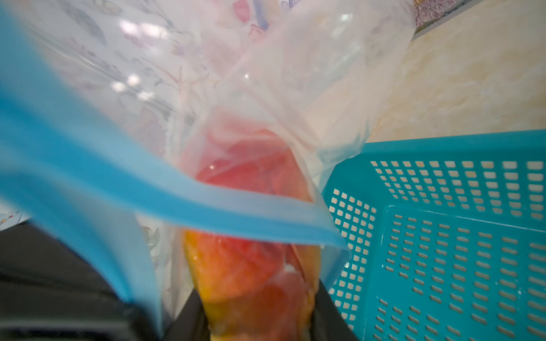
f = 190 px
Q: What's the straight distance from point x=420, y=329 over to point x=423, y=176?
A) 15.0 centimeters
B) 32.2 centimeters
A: A
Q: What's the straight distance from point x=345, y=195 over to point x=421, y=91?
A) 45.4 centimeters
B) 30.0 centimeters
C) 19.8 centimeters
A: C
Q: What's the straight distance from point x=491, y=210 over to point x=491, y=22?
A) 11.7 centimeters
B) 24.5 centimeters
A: B
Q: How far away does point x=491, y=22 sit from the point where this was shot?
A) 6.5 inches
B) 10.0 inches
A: B
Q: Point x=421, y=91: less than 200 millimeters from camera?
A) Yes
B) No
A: B
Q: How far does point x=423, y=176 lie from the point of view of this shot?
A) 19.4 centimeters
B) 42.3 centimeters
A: A
